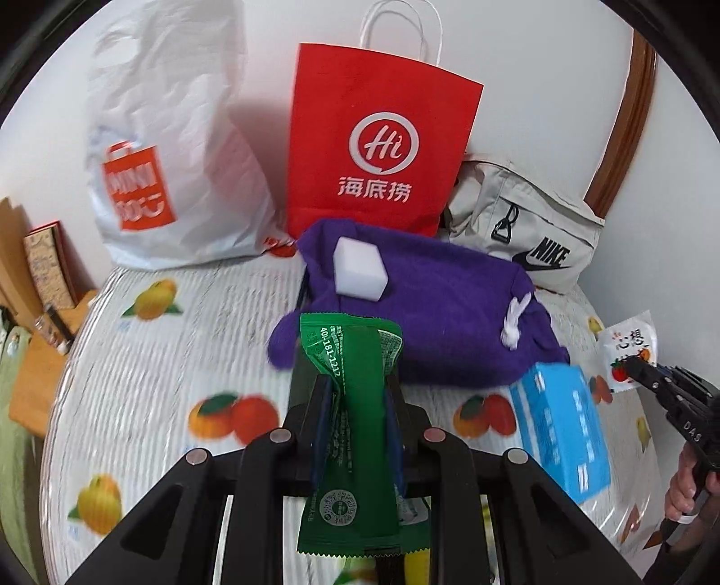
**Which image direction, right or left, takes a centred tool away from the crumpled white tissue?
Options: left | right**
left

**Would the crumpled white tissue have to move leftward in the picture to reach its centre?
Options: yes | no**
yes

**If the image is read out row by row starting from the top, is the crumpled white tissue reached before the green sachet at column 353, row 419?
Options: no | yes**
yes

